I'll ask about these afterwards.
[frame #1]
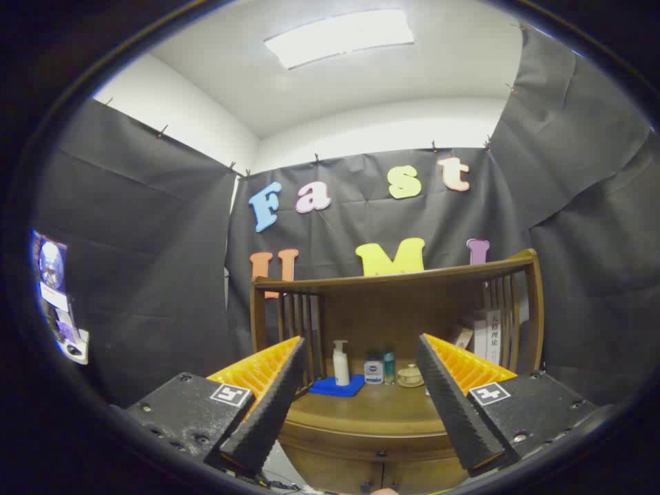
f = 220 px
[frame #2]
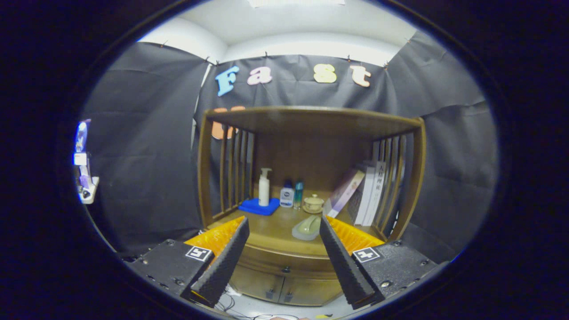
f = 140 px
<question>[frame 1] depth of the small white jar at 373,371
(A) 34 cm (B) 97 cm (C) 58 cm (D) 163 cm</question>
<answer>(C) 58 cm</answer>
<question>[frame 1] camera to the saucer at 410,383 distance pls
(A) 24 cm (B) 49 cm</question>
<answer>(B) 49 cm</answer>
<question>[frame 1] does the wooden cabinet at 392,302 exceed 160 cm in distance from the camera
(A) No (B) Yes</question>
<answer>(A) No</answer>
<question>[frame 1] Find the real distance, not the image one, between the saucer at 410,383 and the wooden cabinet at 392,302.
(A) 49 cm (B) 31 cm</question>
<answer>(B) 31 cm</answer>
